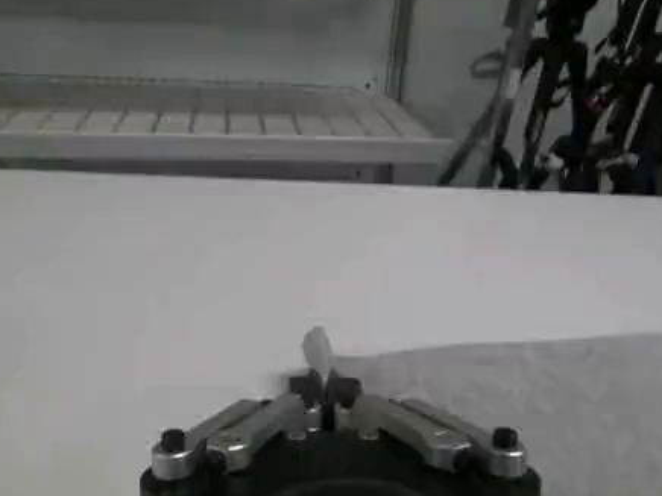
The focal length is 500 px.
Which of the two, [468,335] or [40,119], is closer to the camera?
[468,335]

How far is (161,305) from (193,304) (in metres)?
0.017

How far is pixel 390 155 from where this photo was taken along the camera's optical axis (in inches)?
32.89

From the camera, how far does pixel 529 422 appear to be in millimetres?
223

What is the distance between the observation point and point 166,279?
0.962 ft

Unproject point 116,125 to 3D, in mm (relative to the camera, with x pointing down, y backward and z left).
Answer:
(-199, -790, 348)

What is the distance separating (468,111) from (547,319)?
57.3 centimetres

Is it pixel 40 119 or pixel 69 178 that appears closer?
pixel 69 178

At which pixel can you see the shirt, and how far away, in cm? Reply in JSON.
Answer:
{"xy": [594, 416], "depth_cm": 23.1}

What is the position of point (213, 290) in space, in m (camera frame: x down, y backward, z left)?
(0.025, -0.289, 0.069)

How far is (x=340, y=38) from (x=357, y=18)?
5.2 centimetres

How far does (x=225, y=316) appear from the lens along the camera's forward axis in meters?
0.268

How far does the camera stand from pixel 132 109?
86.5 centimetres

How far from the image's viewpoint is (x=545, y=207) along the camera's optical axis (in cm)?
46.3

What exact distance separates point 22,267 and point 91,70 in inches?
34.71

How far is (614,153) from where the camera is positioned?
1058 millimetres

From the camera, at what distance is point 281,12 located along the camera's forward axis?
1051 millimetres

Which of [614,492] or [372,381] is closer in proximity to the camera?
[614,492]
